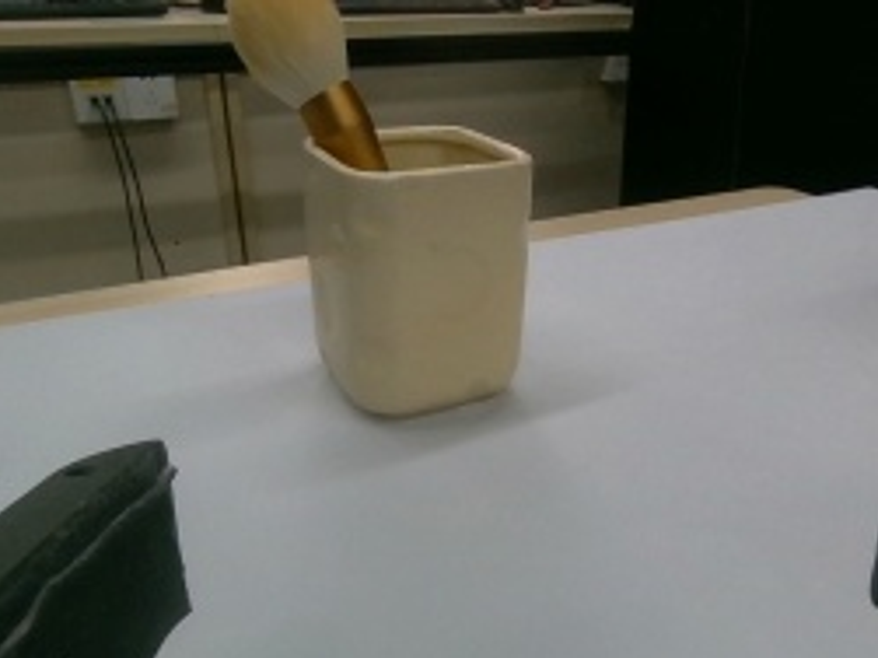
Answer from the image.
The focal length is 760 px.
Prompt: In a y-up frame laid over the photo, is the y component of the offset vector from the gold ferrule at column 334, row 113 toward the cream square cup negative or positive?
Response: Negative

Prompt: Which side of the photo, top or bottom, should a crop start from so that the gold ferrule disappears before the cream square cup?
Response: Top

